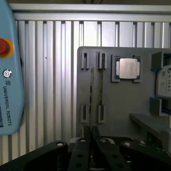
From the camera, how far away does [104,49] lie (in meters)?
0.305

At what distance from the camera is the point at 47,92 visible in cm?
30.9

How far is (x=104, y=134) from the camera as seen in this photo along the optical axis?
307 mm

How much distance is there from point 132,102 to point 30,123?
230 millimetres

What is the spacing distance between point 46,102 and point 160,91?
0.796 feet

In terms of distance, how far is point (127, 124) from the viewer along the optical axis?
311 millimetres

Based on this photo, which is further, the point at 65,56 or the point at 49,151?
the point at 65,56

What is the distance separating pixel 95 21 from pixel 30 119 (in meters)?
0.261

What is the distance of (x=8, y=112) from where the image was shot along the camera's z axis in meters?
0.269

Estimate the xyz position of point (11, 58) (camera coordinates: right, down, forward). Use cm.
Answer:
(-14.2, -5.2, 26.2)

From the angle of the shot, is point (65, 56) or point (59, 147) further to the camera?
point (65, 56)

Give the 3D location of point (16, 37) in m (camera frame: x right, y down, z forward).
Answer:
(-0.134, -0.093, 0.265)

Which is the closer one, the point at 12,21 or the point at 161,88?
the point at 12,21

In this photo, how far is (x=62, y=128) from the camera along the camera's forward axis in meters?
0.312

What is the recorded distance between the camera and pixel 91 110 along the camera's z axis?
0.294 m

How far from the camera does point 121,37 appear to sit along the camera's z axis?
31.4 centimetres

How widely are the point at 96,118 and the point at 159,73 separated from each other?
16.3 centimetres
